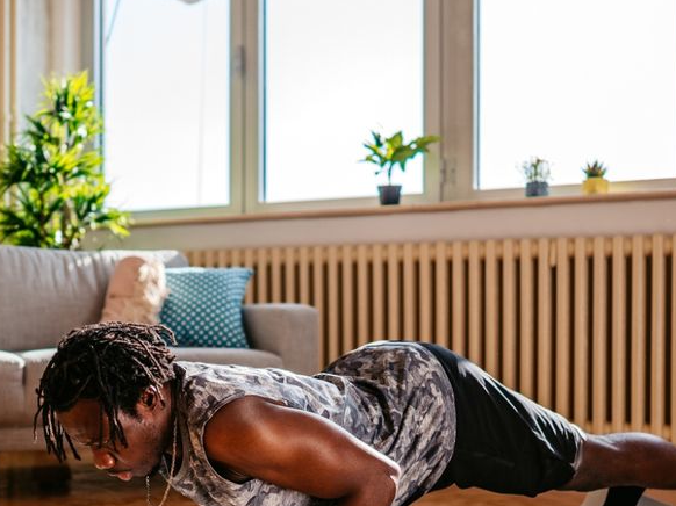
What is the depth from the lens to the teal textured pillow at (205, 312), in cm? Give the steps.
Edges: (160, 309), (243, 308)
Actual size across the line of sight ≈ 28.9 cm
Size in pixels = √((243 − 160)² + (309 − 308)²) = 83 px
Focal length ≈ 1100 px
Depth = focal length × actual size / size in pixels = 1100 × 28.9 / 83 = 383.0 cm
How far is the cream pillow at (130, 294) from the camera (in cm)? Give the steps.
Edges: (134, 255), (134, 323)
Actual size across the line of sight ≈ 24.4 cm
Size in pixels = 323 − 255 = 68 px
Depth = focal length × actual size / size in pixels = 1100 × 24.4 / 68 = 394.7 cm
